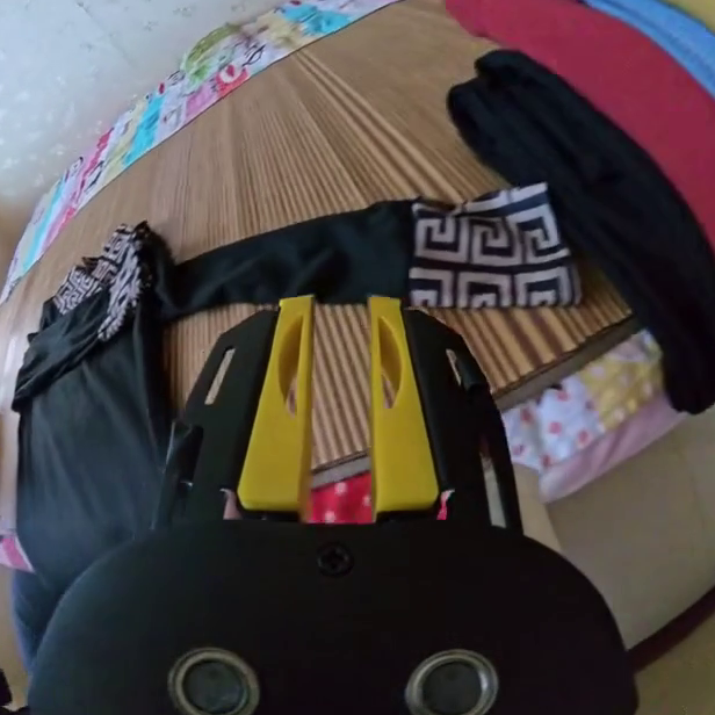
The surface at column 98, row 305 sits 15 inches from the camera.
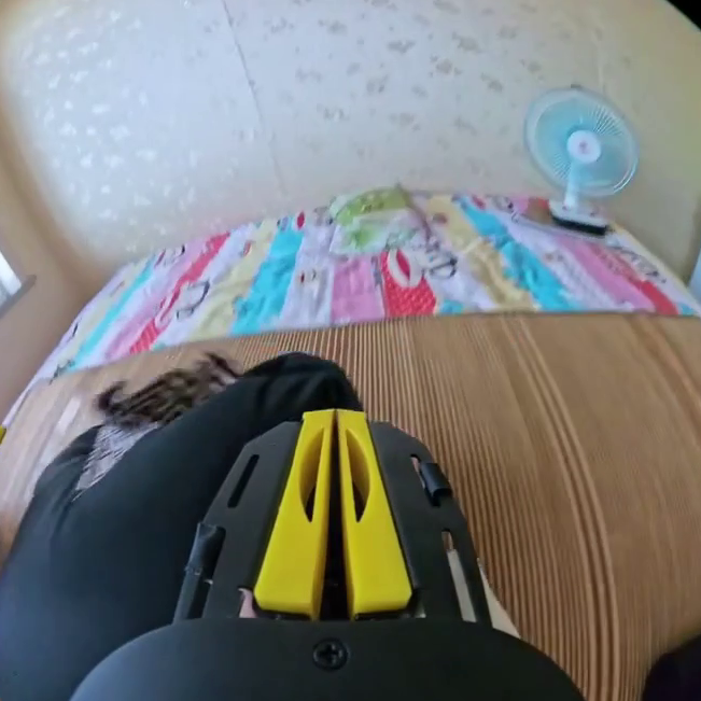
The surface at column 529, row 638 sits 7 inches from the camera.
